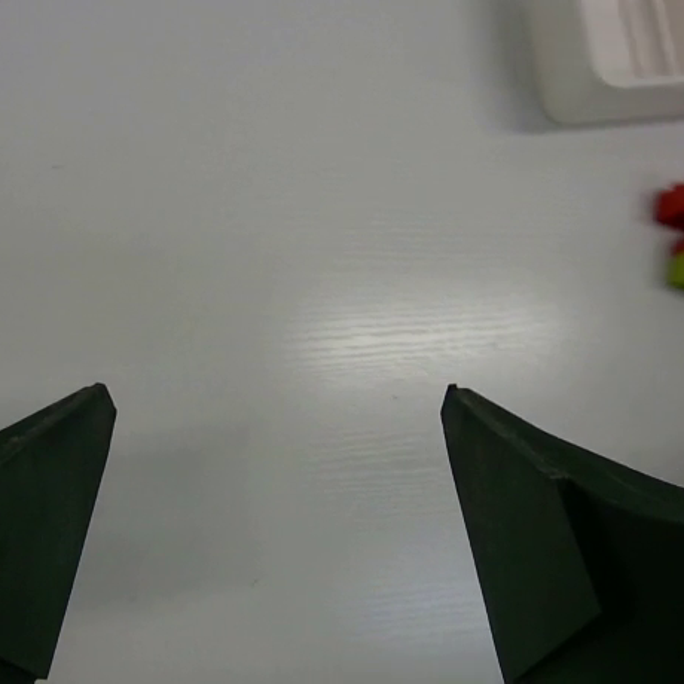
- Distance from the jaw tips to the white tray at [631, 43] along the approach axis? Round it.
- 30 cm
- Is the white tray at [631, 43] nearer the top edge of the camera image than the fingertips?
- yes
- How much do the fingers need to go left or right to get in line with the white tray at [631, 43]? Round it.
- 22 cm to the right
